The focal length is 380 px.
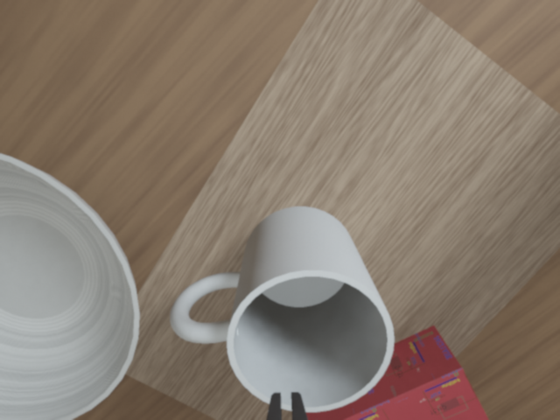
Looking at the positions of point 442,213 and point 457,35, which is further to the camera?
point 442,213

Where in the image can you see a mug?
(299, 315)

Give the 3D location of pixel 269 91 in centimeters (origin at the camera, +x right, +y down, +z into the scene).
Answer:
(-0.7, -7.2, 23.1)

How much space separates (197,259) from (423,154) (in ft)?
0.542

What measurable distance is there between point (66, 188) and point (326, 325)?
17.0cm

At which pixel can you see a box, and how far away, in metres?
(416, 387), 0.242 metres

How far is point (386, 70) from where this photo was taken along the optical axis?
0.228 m

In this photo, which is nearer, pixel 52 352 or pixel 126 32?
pixel 126 32

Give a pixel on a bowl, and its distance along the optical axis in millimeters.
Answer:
(59, 300), 269 millimeters

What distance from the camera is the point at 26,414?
250mm

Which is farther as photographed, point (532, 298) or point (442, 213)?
point (532, 298)

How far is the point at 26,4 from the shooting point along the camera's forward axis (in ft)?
0.714

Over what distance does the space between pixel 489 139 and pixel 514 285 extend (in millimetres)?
108

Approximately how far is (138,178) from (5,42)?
0.107 meters

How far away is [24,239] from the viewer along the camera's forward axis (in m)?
0.255

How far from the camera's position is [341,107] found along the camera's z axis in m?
0.234

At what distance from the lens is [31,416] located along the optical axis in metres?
0.249

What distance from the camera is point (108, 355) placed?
252 mm

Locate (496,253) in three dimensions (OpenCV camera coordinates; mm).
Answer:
(149, 30, 264)

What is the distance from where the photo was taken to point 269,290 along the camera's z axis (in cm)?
26.7
